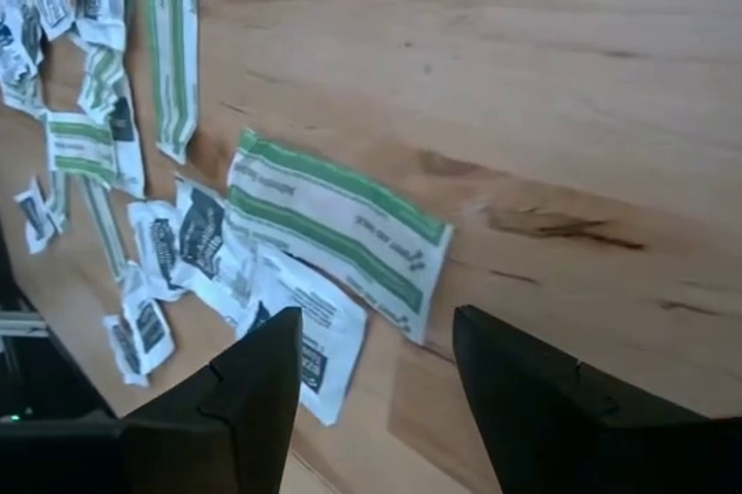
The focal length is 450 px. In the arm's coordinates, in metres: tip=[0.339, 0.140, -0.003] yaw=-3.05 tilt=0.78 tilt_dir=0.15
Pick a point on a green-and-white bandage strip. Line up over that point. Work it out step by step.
Green-and-white bandage strip: pixel (175, 84)
Spot straight below the gripper: (401, 312)
Error right in the picture ≈ -0.103 m
Error up in the picture ≈ 0.052 m
Picture right, in the arm's axes = (cos(yaw), sin(yaw)) = (cos(-3.05), sin(-3.05)) = (-0.996, -0.091)
Picture up, in the arm's axes = (-sin(yaw), cos(yaw)) = (0.091, -0.996)
Move = error right × picture right + error up × picture up = -0.103 × (-0.996, -0.091) + 0.052 × (0.091, -0.996) = (0.107, -0.042) m
Goal = tip + move = (0.339, 0.140) + (0.107, -0.042) = (0.446, 0.098) m
Distance to move = √(0.107² + (-0.042)²) = 0.115 m
Lined up before the move (within 0.02 m)? 0.115 ≥ 0.02, so no
